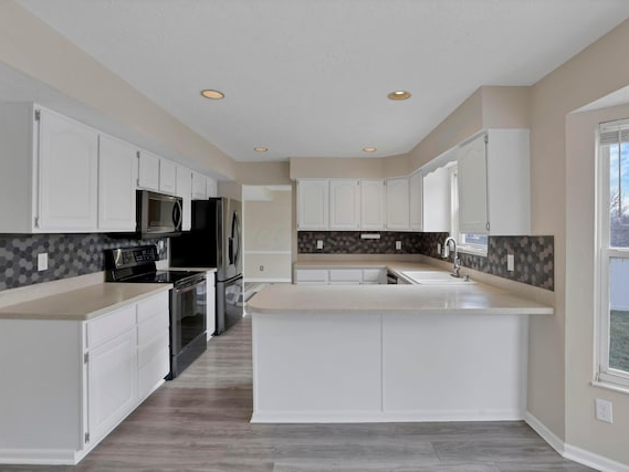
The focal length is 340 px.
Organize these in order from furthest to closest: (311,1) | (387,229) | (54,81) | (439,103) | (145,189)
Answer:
(387,229) → (145,189) → (439,103) → (54,81) → (311,1)

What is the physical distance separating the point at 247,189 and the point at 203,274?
4.42m

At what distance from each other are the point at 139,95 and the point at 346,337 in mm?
2226

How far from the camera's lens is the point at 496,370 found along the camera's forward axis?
90.2 inches

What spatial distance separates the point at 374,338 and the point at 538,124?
1.78 meters

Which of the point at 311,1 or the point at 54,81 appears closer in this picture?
the point at 311,1

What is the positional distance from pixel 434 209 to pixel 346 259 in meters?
1.50

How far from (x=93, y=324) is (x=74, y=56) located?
1479mm

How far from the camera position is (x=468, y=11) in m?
1.50

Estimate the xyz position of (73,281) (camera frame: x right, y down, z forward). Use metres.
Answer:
(-1.86, 0.35, 2.69)

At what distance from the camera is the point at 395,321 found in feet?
7.51

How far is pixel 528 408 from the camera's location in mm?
2264

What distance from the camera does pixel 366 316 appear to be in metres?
2.30

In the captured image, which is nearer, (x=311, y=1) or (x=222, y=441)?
(x=311, y=1)

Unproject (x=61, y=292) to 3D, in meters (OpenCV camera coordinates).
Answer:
(-1.85, 0.41, 2.55)

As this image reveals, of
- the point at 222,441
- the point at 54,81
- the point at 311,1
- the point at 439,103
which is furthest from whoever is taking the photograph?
the point at 439,103

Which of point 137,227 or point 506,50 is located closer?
point 506,50

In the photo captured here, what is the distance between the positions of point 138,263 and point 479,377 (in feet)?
10.4

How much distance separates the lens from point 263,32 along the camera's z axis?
5.51ft

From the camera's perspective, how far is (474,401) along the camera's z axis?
7.52ft

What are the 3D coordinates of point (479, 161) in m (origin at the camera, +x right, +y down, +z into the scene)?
(1.17, -0.53, 2.40)

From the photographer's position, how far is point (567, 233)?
1.95m

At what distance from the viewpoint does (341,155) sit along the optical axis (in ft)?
14.7
